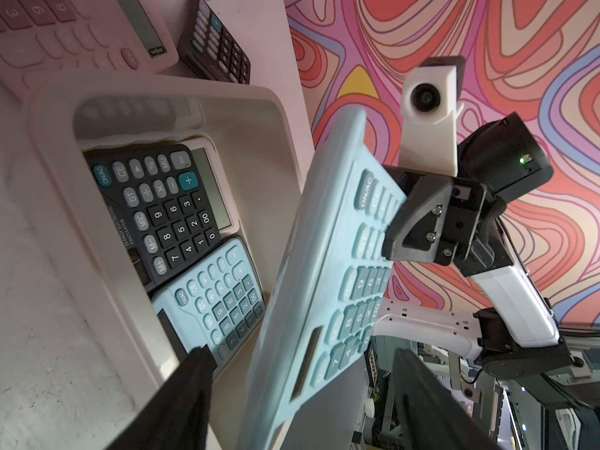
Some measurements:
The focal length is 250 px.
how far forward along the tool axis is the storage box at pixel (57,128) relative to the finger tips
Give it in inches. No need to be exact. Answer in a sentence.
Measured along the approach axis, the fingertips are short of the storage box at pixel (57,128) by 2 inches.
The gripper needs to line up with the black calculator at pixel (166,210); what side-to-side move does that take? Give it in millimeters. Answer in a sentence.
Seen from the wrist camera, the black calculator at pixel (166,210) is offset from the fingertips by 147 millimeters left.
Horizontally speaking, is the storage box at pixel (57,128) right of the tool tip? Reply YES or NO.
NO
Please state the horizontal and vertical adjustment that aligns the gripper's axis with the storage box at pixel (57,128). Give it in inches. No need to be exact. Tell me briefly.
Shift 4 inches left and 3 inches up.
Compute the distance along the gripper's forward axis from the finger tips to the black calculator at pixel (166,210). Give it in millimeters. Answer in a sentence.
Moving straight along its axis, the tool tip reaches the level of the black calculator at pixel (166,210) after 162 millimeters.
